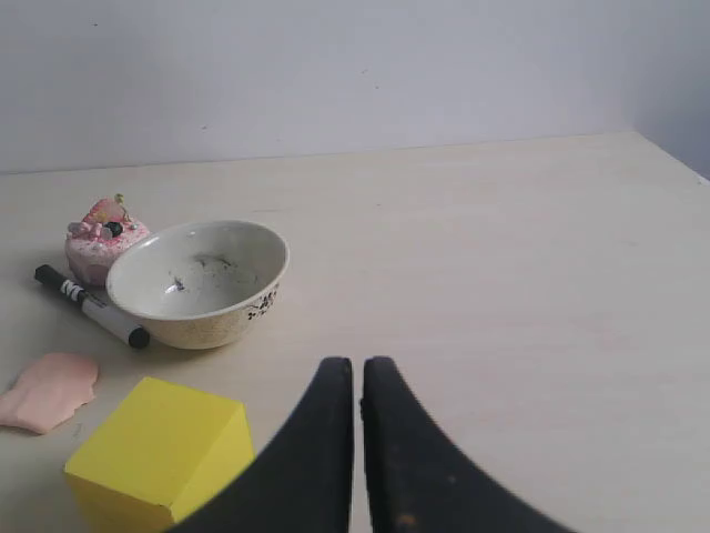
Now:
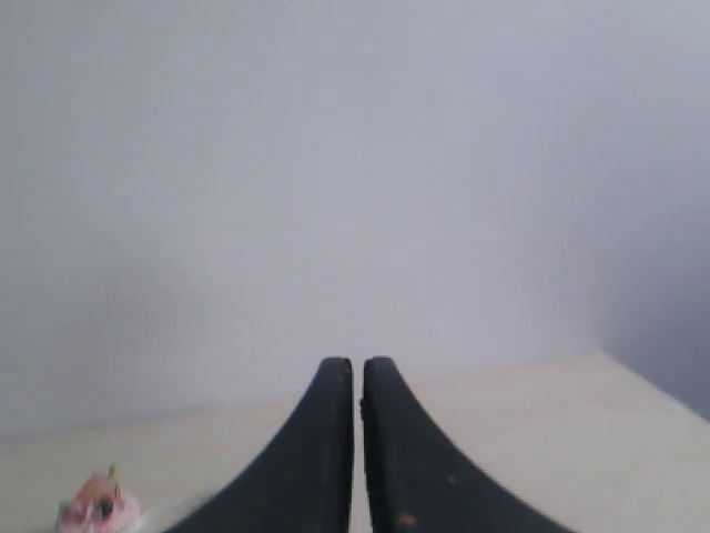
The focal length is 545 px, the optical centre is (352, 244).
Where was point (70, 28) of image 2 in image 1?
out of view
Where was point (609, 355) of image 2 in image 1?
[638, 128]
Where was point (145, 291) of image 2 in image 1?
[138, 15]
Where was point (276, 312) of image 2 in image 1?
[285, 54]
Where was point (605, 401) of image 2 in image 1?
[626, 170]
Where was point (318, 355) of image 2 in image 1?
[330, 107]
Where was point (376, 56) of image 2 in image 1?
out of view
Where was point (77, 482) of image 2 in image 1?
[86, 210]
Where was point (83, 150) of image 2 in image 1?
out of view
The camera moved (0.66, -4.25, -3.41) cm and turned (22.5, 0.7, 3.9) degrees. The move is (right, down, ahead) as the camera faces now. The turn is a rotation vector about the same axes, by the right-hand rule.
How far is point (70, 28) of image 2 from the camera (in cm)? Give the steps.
In image 1: out of view, so can't triangulate
Estimated depth ≈ 60.2 cm
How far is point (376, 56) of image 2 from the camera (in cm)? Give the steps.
In image 1: out of view, so can't triangulate
Estimated depth ≈ 64.2 cm
